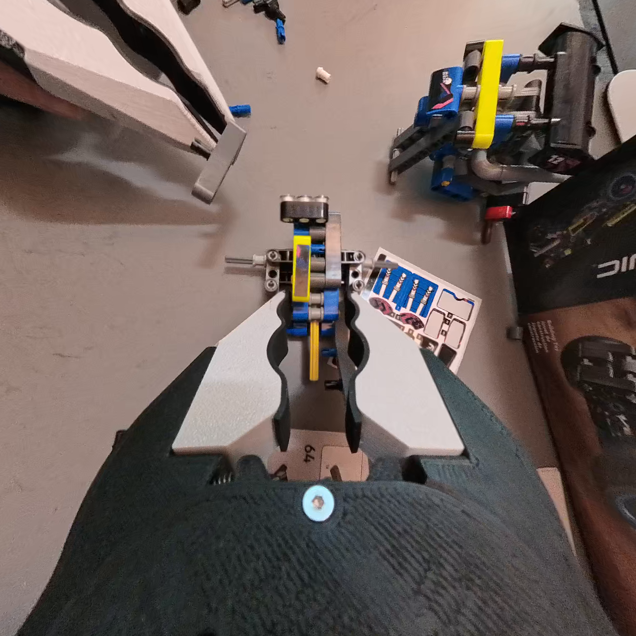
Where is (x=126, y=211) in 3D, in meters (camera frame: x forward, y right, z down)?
(0.164, -0.118, -0.065)

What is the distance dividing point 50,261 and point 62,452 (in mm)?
107

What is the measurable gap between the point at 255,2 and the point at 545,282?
0.273 m

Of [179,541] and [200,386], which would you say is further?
[200,386]

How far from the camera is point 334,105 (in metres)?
0.191

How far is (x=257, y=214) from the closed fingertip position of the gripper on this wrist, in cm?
6.9

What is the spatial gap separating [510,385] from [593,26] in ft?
1.064

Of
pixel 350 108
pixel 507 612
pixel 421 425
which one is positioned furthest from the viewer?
pixel 350 108

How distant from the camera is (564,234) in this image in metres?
0.147

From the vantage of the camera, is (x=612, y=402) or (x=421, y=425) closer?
(x=421, y=425)

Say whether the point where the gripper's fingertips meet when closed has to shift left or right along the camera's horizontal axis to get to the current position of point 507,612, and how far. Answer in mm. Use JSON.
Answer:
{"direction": "right", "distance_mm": 27}

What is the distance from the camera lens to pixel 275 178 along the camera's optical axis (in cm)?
17.8

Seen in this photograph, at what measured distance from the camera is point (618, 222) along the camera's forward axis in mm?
124

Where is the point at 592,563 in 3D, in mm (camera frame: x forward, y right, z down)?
(160, 164, 147)

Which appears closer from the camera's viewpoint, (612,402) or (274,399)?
(274,399)

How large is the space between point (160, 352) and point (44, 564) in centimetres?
11.6

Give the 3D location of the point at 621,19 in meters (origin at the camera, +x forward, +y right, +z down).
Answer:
(0.235, 0.267, -0.263)

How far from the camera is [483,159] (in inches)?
5.96

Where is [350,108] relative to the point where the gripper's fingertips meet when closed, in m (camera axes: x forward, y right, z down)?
(0.040, 0.023, -0.137)

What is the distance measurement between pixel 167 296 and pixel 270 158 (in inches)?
4.44

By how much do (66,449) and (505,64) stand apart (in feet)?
0.981

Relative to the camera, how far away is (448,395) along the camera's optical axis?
7.6 cm

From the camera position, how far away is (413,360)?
8.8cm

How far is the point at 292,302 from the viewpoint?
13.6cm

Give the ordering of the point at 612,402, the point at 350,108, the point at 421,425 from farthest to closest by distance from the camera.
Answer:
the point at 350,108 → the point at 612,402 → the point at 421,425

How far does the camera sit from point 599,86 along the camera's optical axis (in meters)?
0.223

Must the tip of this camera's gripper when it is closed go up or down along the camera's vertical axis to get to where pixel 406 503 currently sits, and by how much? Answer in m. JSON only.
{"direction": "down", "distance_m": 0.049}
